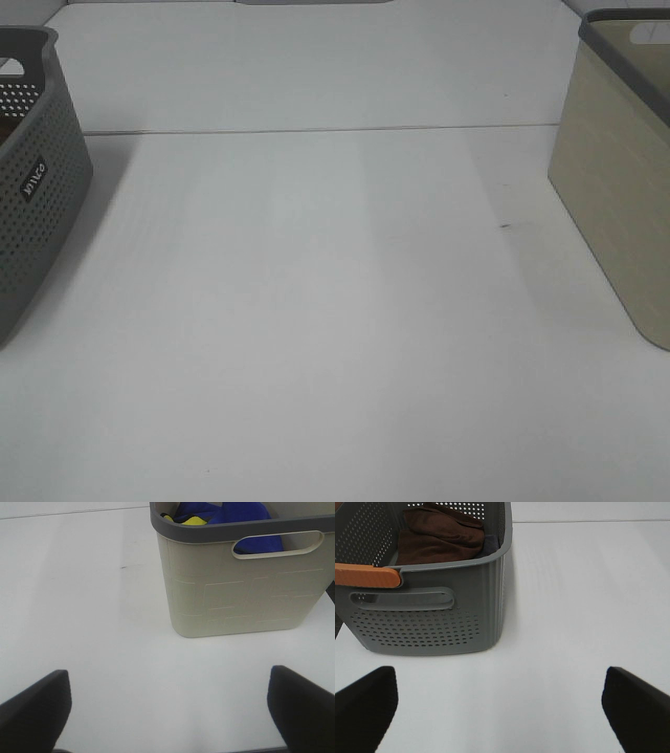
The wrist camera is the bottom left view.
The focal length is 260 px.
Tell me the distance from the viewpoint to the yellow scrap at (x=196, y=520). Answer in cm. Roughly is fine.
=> Around 51 cm
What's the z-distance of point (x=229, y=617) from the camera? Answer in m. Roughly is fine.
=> Around 0.39 m
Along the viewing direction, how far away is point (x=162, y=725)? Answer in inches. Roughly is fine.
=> Around 14 in
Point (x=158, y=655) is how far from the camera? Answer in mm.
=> Around 417 mm
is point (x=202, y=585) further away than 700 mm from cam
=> No
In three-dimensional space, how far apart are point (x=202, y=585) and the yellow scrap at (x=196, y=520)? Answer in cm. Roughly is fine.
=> Around 24 cm
